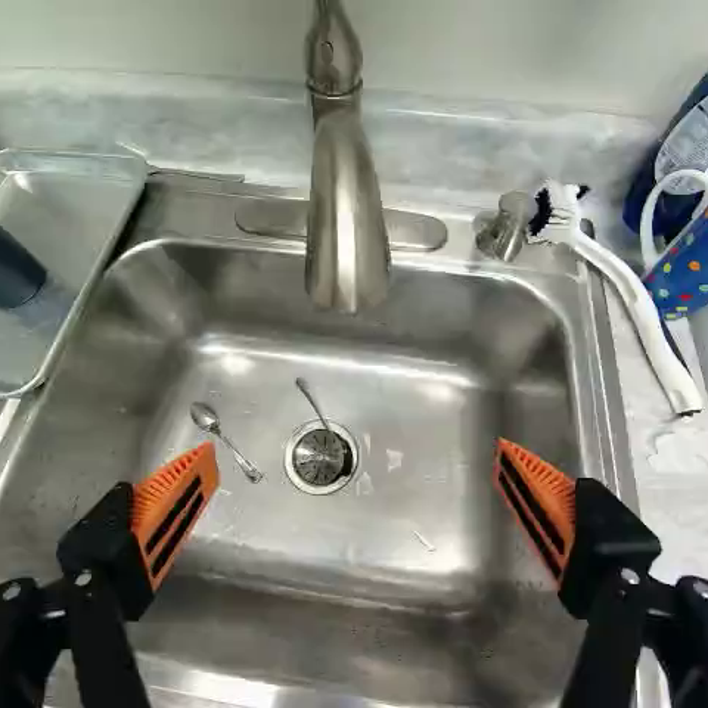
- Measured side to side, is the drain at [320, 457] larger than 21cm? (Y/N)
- N
